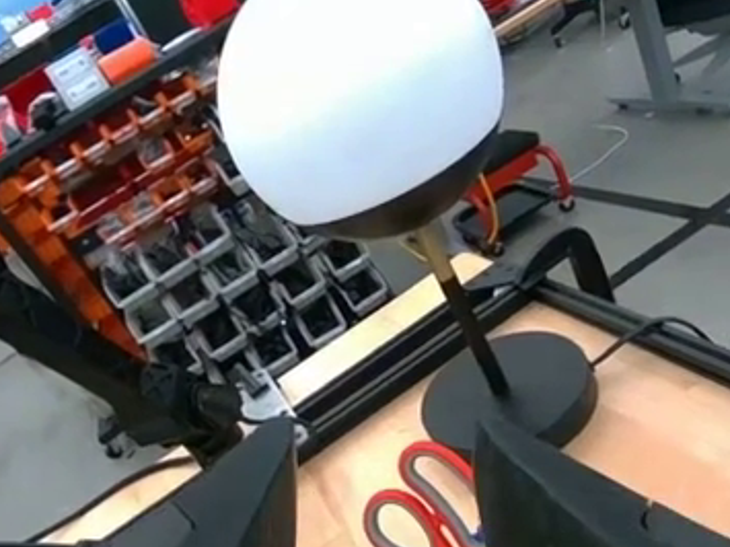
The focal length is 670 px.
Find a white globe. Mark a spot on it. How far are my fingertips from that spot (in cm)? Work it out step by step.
Where the fingertips would meet: at (381, 443), depth ~ 10.9 cm
White globe: at (362, 60), depth ~ 39.6 cm
Forward = object depth - fingertip depth = 39.6 - 10.9 = 28.7 cm
Right of the fingertips ~ 1.7 cm
Down from the fingertips ~ -18.0 cm
Distance = sqrt(forward**2 + right**2 + down**2) = sqrt(28.7**2 + 1.7**2 + (-18.0)**2) = 33.9 cm
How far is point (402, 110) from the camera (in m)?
0.400
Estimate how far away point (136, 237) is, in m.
2.194
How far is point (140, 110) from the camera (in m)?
2.076
